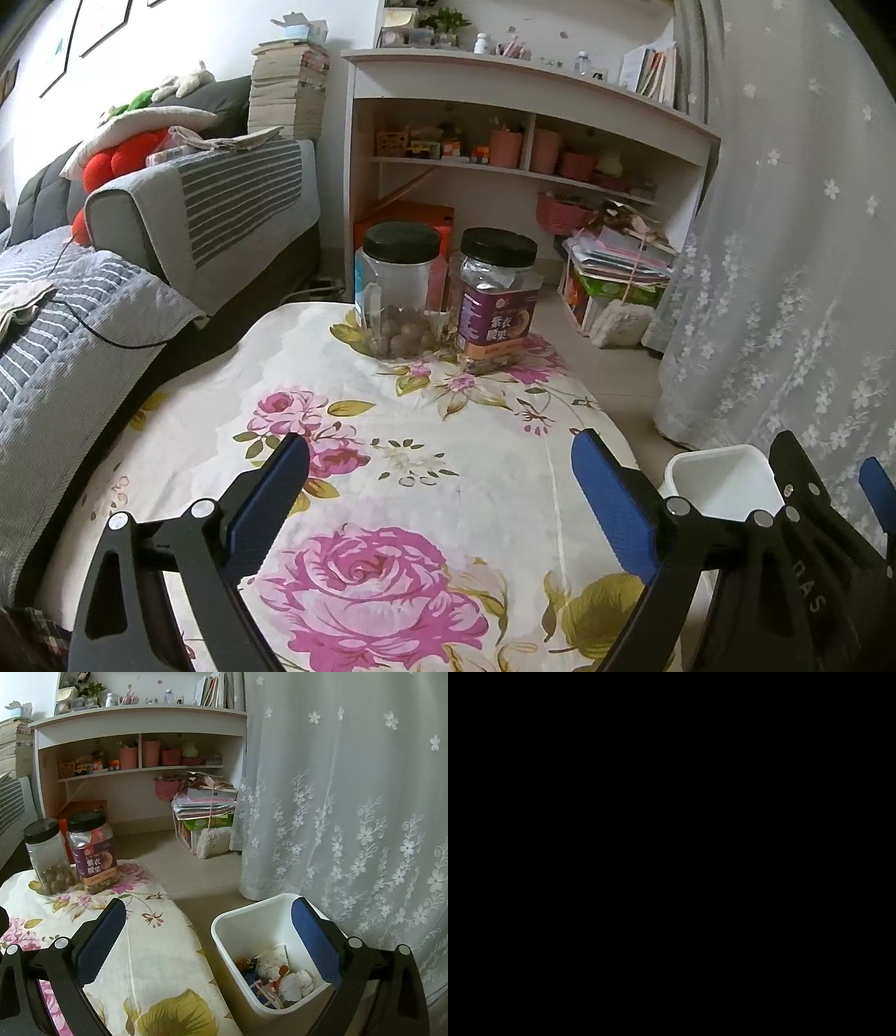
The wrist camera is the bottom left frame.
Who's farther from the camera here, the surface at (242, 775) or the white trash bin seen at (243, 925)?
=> The surface at (242, 775)
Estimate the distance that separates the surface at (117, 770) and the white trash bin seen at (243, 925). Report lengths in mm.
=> 987 mm
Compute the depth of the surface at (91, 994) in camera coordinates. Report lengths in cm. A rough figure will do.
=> 19 cm
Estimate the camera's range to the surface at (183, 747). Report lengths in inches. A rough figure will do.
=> 40 in
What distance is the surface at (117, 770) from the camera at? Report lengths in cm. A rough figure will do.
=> 91 cm
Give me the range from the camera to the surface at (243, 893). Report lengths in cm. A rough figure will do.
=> 78 cm
